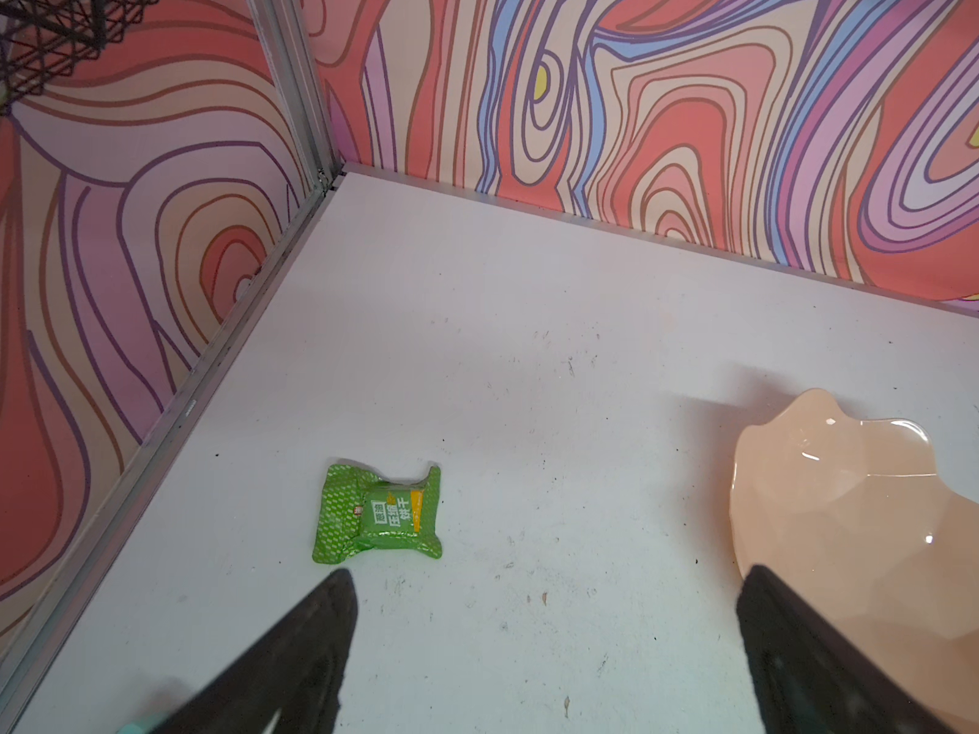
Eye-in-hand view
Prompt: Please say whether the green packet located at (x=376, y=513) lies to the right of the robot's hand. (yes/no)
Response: no

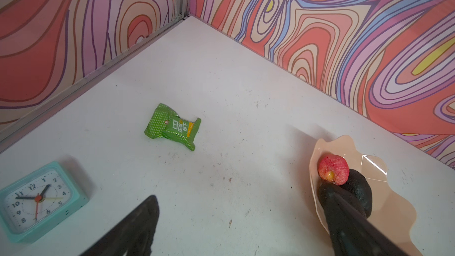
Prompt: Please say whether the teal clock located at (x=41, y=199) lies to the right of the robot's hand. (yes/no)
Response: no

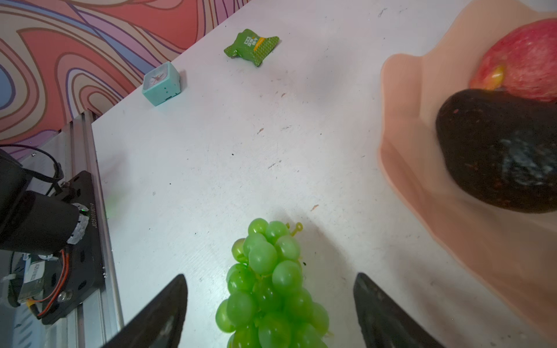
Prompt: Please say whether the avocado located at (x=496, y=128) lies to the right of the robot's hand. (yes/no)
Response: yes

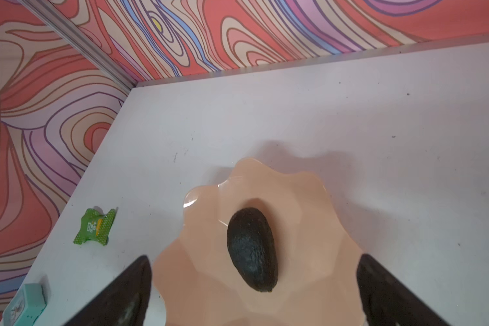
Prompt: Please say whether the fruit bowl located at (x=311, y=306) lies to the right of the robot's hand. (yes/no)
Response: yes

